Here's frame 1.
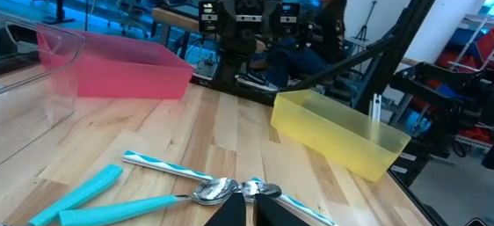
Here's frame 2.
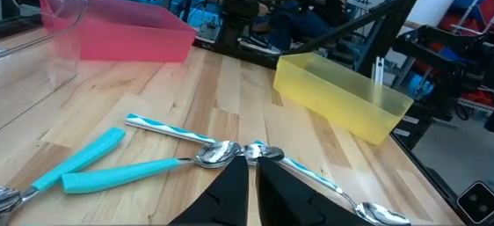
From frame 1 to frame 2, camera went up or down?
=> Down
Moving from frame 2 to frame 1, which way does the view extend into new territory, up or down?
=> Up
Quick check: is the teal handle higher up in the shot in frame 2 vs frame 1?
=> Yes
